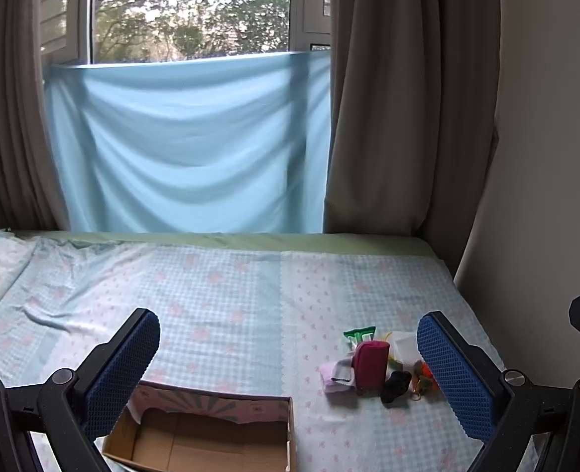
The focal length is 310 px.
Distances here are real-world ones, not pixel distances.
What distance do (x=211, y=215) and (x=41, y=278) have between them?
0.769m

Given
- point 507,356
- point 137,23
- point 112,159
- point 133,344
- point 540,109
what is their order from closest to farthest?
point 133,344 < point 540,109 < point 507,356 < point 137,23 < point 112,159

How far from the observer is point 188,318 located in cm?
76.0

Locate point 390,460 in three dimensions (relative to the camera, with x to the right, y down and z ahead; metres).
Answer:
(0.189, 0.430, 0.448)

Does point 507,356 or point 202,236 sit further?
point 202,236

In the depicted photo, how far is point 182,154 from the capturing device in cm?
116.0

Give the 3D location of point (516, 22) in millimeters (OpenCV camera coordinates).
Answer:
(713, -660, 582)

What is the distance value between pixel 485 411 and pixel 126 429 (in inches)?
23.77

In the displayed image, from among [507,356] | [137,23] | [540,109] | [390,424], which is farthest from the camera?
[137,23]

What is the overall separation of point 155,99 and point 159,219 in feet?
1.769

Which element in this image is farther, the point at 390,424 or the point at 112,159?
the point at 112,159

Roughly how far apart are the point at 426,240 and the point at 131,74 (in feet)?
4.395

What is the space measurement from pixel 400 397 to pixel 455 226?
0.721 metres

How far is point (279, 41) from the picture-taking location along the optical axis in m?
0.975

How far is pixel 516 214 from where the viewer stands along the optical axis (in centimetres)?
76.4

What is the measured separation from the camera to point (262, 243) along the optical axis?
1.047m

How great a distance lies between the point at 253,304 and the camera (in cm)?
81.3

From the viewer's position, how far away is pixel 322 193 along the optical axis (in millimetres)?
1240

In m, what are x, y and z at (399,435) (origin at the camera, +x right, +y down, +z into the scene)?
(0.218, 0.402, 0.492)

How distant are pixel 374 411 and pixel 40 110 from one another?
4.788 feet

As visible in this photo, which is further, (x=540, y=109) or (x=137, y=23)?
(x=137, y=23)

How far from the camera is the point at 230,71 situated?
39.55 inches

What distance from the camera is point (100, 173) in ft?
3.882
